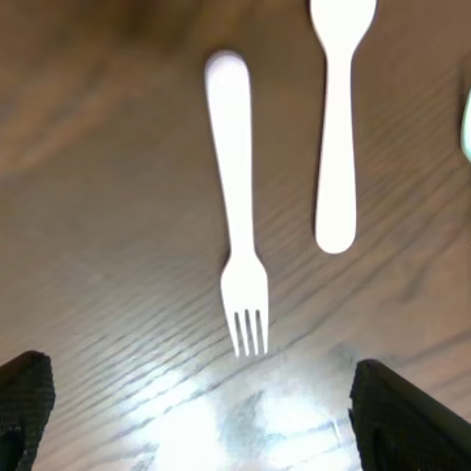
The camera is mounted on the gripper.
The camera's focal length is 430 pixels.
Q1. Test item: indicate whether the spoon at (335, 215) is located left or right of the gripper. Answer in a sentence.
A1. Relative to my fingers, the spoon at (335, 215) is on my right.

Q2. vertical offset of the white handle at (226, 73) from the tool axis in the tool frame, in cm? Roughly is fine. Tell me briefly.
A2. Go 6cm up.

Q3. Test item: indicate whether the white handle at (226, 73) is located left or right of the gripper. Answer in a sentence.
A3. Relative to my fingers, the white handle at (226, 73) is on my right.

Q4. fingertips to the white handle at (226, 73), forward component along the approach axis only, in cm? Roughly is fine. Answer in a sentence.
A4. The forward offset of the white handle at (226, 73) from the gripper's fingertips along the gripper's pointing direction is 16cm.

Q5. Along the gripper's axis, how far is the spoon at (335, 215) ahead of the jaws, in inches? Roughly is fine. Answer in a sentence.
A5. The spoon at (335, 215) lies ahead of the gripper tips, along the gripper axis, by 6in.

